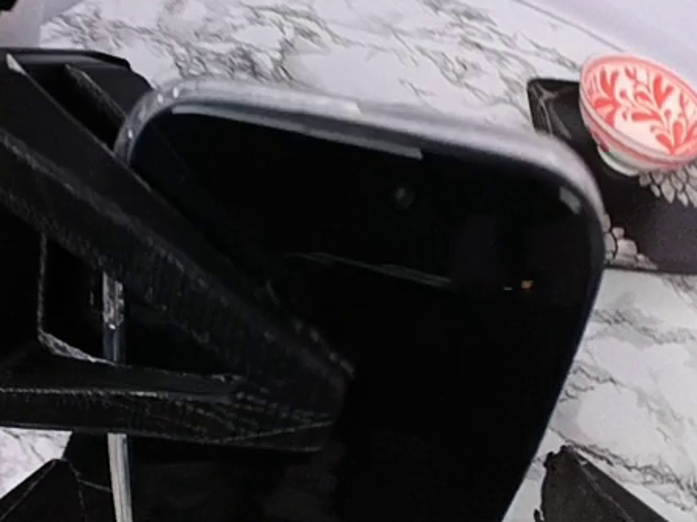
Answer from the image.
[request] With col = int(2 * x / width), which index would the black flower-patterned case near 688,220 get, column 1 or column 0?
[reply] Column 1
[request] Facing the same way as the lens, would the red-patterned bowl near 645,118 be off to your left or right?
[reply] Right
